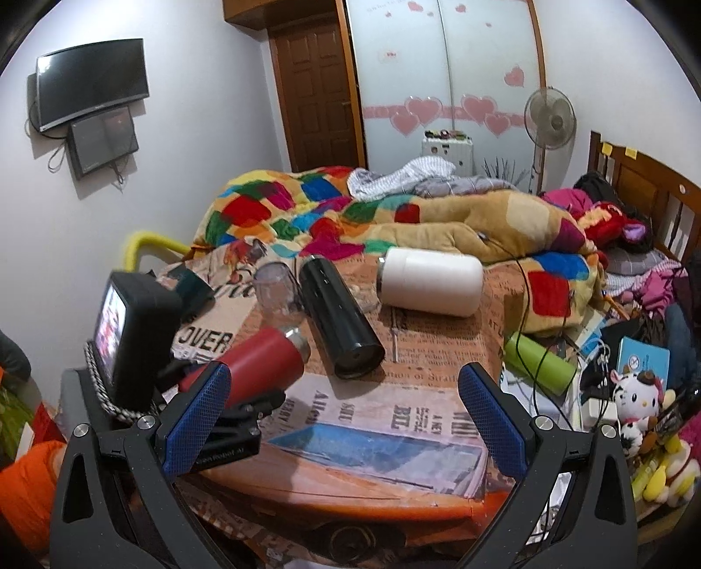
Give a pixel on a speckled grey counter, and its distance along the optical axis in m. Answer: Not in view.
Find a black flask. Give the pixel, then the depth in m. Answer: 339,319, 0.32 m
